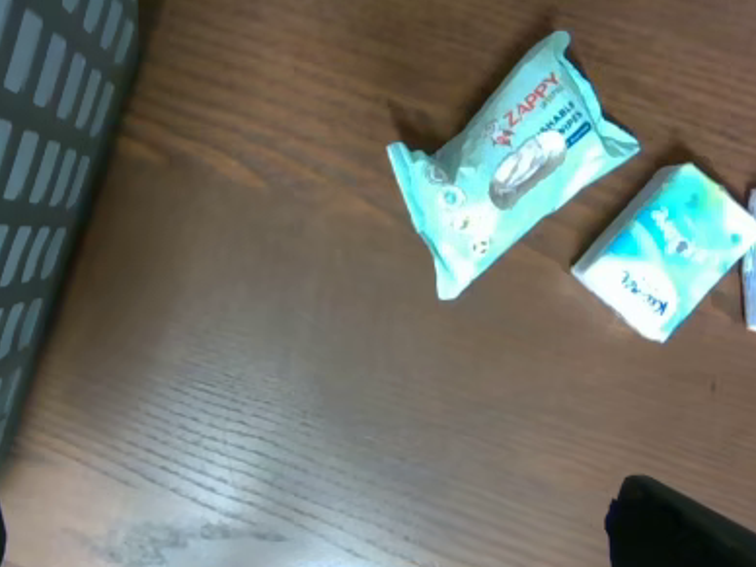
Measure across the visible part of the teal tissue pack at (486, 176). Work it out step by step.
True span ~ 10.3 cm
Opposite edges: (416, 225), (597, 101)
Span in pixels = sqrt((597 - 416)**2 + (225 - 101)**2) = 219 px
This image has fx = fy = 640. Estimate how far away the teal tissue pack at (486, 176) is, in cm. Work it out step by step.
Distance = focal length * true span / span in pixels = 640 * 10.3 / 219 = 30.1 cm
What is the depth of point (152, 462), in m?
0.35
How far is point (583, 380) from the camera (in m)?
0.34
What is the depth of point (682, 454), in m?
0.33
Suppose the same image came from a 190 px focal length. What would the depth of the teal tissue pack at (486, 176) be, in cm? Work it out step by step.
Distance = focal length * true span / span in pixels = 190 * 10.3 / 219 = 8.9 cm
